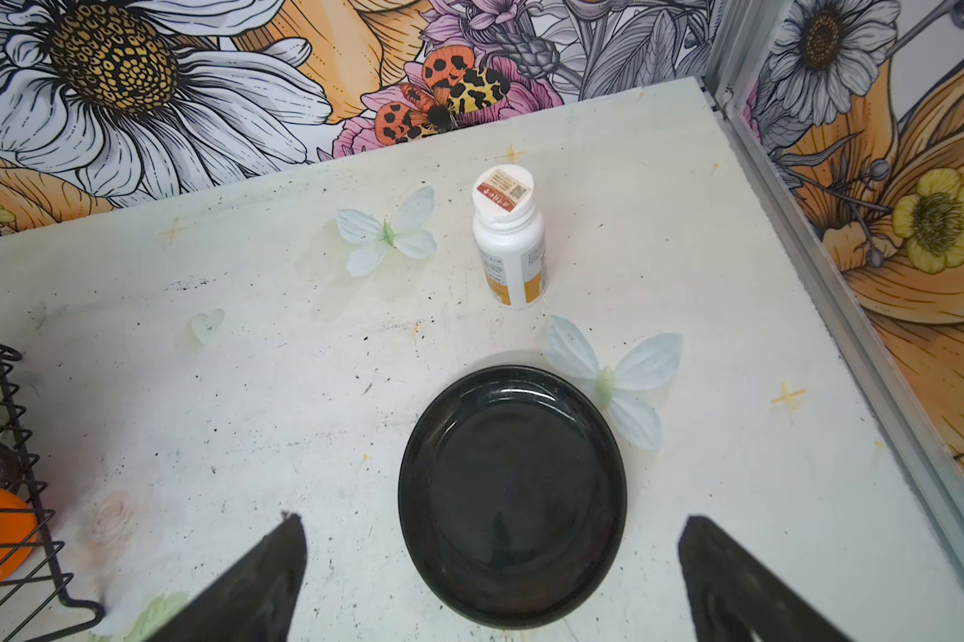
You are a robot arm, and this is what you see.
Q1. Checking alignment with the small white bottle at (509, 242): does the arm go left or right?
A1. Going by the photo, right.

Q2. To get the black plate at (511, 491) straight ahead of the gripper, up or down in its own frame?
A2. It's down.

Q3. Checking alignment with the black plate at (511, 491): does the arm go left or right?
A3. Going by the photo, right.

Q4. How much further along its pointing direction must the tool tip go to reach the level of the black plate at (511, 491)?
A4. About 0.13 meters.

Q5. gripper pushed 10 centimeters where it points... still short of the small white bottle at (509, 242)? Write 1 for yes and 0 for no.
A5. 1

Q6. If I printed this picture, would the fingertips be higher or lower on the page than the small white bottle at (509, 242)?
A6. The fingertips are lower in the picture.

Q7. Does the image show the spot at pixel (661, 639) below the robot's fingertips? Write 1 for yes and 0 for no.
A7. 1.

